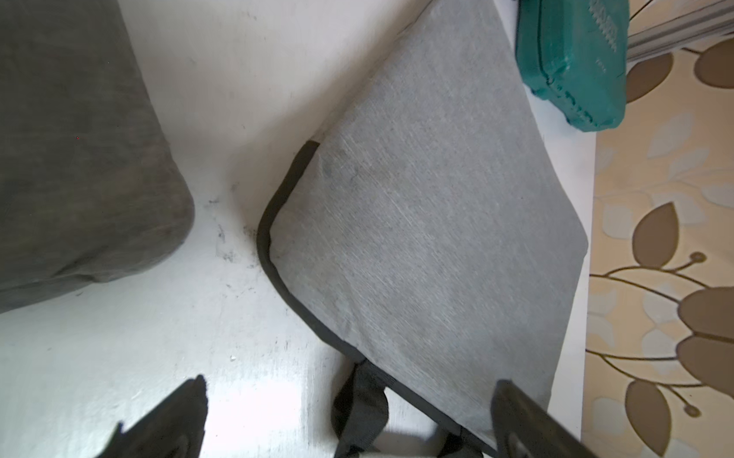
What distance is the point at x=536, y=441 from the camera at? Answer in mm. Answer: Its depth is about 74 millimetres.
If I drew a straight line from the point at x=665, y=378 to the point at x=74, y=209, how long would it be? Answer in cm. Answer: Approximately 77.7 centimetres.
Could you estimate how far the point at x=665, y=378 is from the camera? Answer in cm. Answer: Approximately 51.9 centimetres.
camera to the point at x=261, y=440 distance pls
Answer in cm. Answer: The camera is 17.0 centimetres from the point at x=261, y=440.
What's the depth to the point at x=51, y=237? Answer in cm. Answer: Looks like 9.0 centimetres.
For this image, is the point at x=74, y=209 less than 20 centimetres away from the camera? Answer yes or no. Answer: Yes.
